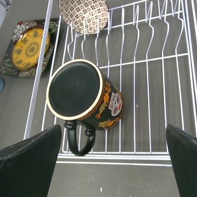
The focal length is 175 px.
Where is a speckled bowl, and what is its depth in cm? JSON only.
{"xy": [83, 12], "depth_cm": 41.8}
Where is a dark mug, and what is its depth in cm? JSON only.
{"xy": [84, 96], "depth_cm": 26.5}
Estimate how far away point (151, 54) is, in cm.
39.3
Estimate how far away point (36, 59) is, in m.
0.51
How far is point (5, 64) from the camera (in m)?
0.54
